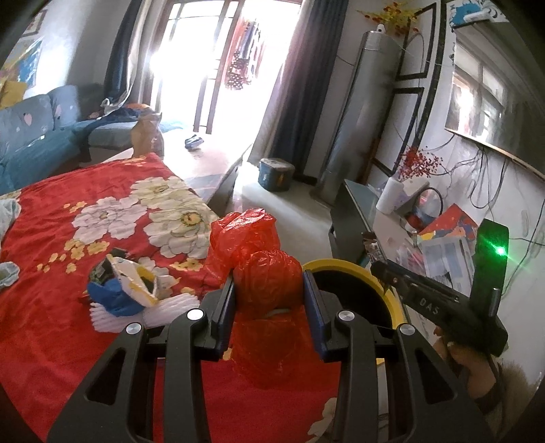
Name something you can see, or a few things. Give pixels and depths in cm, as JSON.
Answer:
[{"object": "red floral cloth", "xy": [102, 211], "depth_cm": 32.5}, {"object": "crumpled red plastic bag", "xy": [262, 273], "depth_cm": 10.4}, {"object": "yellow-rimmed bin", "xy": [354, 293], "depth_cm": 48.0}]

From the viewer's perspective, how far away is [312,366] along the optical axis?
90mm

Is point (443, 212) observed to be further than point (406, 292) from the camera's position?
Yes

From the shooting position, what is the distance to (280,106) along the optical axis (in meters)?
1.799

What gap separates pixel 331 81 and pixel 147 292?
7.196 ft

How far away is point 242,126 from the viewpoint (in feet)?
8.369

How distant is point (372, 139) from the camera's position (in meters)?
1.683

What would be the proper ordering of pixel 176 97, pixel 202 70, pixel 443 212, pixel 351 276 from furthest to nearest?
pixel 176 97
pixel 202 70
pixel 443 212
pixel 351 276

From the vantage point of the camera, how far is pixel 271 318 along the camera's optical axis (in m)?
0.101

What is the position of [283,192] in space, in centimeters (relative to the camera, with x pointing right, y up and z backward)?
(11.7, 30.4, -199.1)

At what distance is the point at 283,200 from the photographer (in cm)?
184.6

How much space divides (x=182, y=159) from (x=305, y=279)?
1.114 meters

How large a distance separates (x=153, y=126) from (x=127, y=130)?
30.46 inches

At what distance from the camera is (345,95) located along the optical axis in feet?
5.335

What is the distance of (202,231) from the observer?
35.3cm

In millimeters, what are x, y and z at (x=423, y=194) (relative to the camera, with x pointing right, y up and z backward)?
(887, 171, -977)

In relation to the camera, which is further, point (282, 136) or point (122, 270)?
point (282, 136)

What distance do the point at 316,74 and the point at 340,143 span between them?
73.0cm
